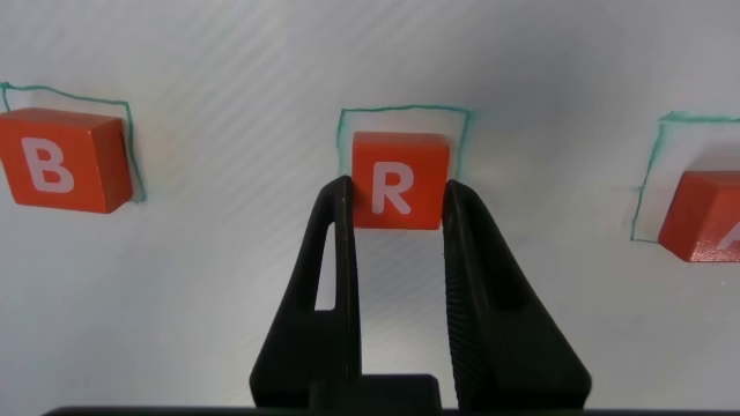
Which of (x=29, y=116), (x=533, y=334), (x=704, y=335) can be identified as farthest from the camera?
(x=704, y=335)

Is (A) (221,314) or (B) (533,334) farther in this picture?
(A) (221,314)

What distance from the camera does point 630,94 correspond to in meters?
0.118

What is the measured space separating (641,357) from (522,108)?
0.446 feet

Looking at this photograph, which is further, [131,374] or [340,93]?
[131,374]

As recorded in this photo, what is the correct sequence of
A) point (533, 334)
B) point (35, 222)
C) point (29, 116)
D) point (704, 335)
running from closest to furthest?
1. point (533, 334)
2. point (29, 116)
3. point (35, 222)
4. point (704, 335)

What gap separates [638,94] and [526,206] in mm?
49

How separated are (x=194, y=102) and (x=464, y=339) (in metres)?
0.106

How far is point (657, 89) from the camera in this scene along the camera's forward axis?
118 mm

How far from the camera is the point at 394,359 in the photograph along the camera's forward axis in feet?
0.559

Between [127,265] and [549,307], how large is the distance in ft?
0.571

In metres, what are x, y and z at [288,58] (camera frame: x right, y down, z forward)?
(-0.023, -0.046, 0.114)

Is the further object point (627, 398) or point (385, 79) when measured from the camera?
point (627, 398)

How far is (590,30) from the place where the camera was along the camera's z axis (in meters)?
0.110

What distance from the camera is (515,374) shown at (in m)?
0.065

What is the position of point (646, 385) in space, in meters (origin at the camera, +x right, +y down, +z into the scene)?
(0.136, 0.086, 0.178)

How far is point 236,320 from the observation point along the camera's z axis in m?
0.160

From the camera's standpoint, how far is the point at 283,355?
0.236ft

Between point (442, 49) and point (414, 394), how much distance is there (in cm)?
9.6

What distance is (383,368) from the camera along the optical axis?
0.173 m

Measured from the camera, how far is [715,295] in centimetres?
15.4

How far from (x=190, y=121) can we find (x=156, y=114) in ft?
0.036

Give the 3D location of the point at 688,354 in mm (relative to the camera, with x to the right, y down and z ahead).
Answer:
(148, 67, 168)
